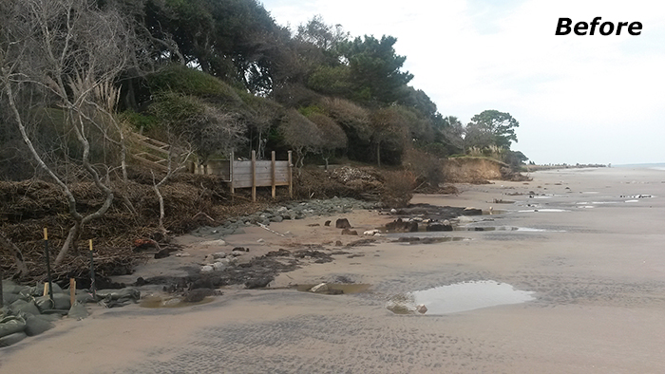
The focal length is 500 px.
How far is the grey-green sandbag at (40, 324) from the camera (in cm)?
535.2
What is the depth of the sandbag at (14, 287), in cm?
671.9
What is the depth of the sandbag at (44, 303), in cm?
596.5
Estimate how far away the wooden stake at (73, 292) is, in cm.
608.6
